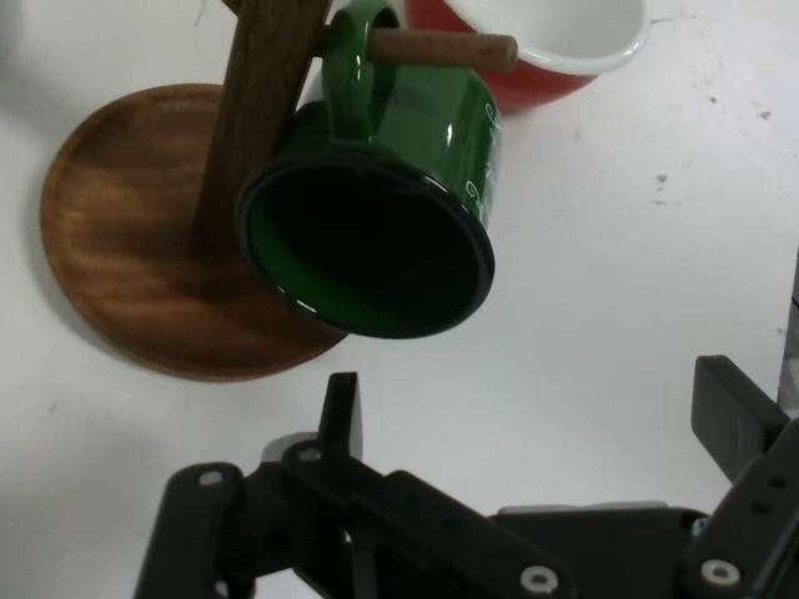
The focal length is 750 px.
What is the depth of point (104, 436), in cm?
28.9
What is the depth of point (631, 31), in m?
0.418
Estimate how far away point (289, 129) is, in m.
0.271
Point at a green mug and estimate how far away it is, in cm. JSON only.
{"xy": [362, 224], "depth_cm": 31.6}
